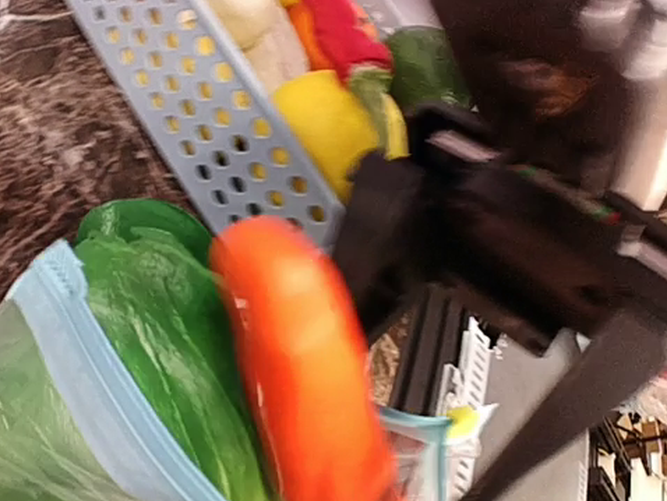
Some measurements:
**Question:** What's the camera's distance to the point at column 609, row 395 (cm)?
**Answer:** Its depth is about 9.2 centimeters.

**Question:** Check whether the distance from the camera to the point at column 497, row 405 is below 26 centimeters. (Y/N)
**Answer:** N

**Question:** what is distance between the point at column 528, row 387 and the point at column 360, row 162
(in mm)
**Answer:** Straight line: 467 millimeters.

